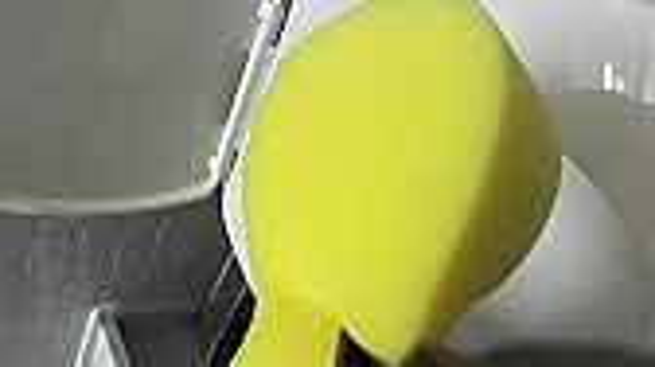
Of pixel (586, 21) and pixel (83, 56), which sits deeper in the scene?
Pixel (83, 56) is the farther one.

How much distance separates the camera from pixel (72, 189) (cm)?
That's 37.7 cm.

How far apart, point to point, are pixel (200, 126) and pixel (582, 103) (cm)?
37.5 cm or so.

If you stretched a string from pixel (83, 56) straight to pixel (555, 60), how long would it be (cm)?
The distance is about 40.7 cm.

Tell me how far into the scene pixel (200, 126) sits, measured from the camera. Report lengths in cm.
42.0 cm or so.

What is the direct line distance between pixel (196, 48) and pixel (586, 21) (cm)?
Approximately 35.2 cm.

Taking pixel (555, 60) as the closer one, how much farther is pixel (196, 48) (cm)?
Estimated 20.2 cm.

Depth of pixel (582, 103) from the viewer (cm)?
Somewhere near 17.2 cm.

